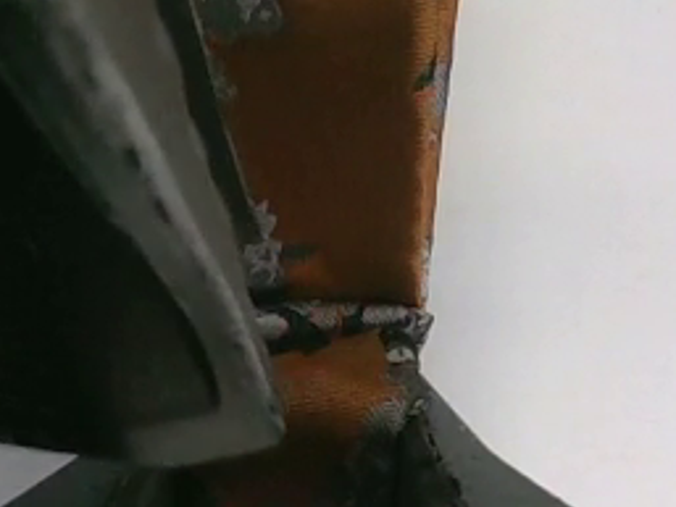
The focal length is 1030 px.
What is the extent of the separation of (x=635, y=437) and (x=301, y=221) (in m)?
0.07

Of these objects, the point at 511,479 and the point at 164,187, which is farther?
the point at 511,479

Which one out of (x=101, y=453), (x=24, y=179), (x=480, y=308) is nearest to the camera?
(x=24, y=179)

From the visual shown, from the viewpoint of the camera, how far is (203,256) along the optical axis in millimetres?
73

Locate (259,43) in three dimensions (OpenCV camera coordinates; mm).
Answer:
(-10, -27, 130)

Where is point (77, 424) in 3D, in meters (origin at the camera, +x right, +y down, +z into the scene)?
(-0.023, 0.015, 0.091)

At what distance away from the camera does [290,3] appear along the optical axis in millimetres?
128

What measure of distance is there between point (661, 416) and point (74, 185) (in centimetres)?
12.5

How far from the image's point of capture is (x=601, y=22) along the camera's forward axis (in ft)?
0.46

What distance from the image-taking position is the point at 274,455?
0.13 m

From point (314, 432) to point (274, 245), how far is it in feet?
0.09

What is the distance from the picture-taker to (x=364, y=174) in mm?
135

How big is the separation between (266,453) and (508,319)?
45mm

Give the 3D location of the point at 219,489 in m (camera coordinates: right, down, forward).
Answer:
(-0.015, 0.031, 0.131)

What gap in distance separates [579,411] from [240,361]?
89mm

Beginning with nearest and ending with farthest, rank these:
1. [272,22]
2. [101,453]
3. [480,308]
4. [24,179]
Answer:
[24,179], [101,453], [272,22], [480,308]

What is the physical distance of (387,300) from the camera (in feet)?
0.46

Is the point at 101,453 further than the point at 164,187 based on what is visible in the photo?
Yes

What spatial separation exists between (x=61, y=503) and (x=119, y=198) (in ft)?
0.14

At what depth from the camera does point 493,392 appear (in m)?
0.16

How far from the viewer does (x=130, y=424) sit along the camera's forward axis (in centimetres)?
9.3

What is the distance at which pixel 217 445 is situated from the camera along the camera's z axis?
0.10 m

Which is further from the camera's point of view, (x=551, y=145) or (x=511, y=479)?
(x=551, y=145)
